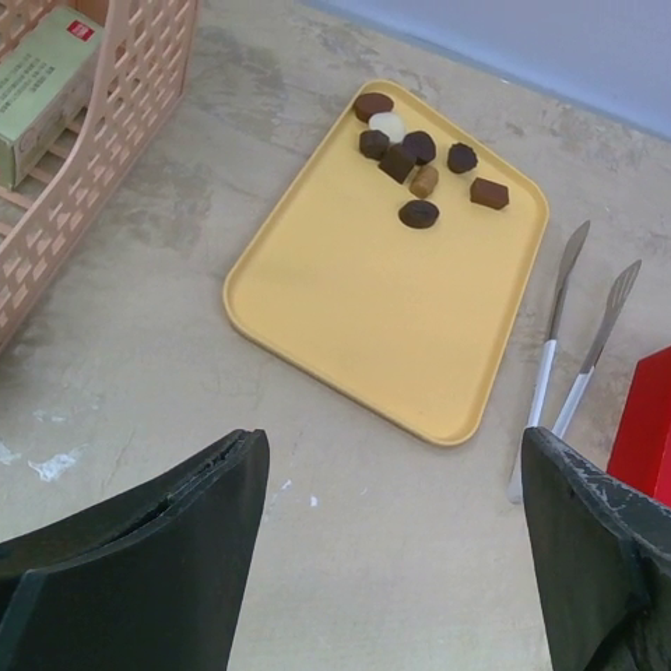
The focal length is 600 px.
<question>Work out how far left or right the yellow tray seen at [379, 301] is from the claw.</question>
<answer>2.8 cm left</answer>
<question>Forward distance along the approach axis, fingertips to the yellow tray?</question>
<answer>27.2 cm</answer>
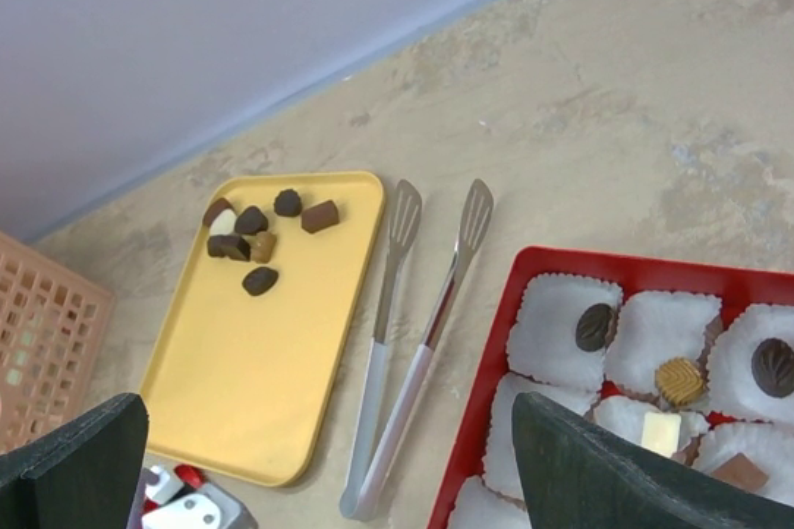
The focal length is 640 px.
<question>Work out how far left or right the red box seen at [747, 286] is from the claw.</question>
<answer>25.8 cm right</answer>
<question>Forward distance along the approach axis, fingertips to the red box seen at [747, 286]?</question>
<answer>18.8 cm</answer>
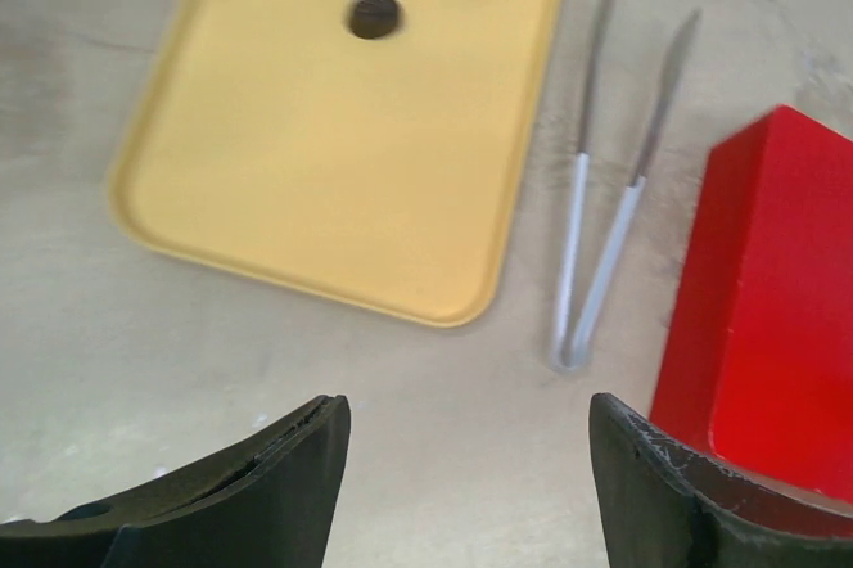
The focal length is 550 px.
<question>Work out how far left or right the red box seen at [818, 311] is from the claw.</question>
<answer>21.7 cm right</answer>
<question>Forward distance along the approach axis, fingertips to the yellow tray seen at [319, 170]?</question>
<answer>21.0 cm</answer>
